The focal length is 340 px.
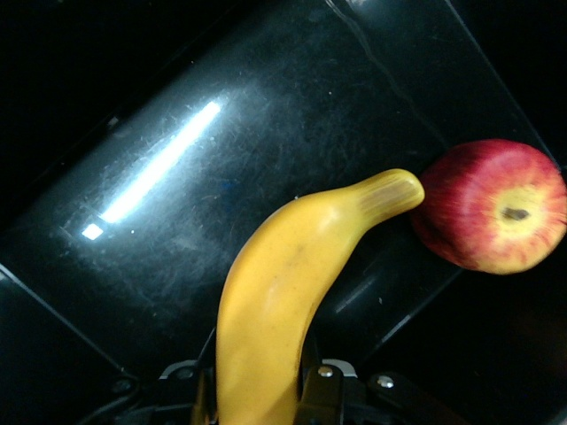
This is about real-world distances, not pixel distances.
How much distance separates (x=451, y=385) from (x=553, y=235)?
3.58 inches

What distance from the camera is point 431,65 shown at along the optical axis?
21.3cm

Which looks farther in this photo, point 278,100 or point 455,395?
point 278,100

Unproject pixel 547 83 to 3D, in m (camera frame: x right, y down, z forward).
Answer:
(0.154, -0.078, 0.201)

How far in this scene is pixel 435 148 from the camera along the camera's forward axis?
0.220 metres

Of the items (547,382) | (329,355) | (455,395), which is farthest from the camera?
(329,355)

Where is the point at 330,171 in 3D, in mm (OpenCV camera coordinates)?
(27, -28, 212)

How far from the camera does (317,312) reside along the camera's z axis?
223 mm

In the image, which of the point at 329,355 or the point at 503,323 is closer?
the point at 503,323

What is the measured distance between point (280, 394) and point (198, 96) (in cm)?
15.9

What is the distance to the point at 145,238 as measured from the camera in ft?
0.657

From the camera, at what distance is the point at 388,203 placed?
0.137 meters

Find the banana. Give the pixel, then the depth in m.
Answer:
(283,301), 0.117 m

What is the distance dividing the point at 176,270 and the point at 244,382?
4.30 inches

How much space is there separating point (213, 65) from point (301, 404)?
0.176 meters

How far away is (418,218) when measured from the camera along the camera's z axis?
0.650 ft

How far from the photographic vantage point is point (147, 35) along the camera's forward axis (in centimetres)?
15.4

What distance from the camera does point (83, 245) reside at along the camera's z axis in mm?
195
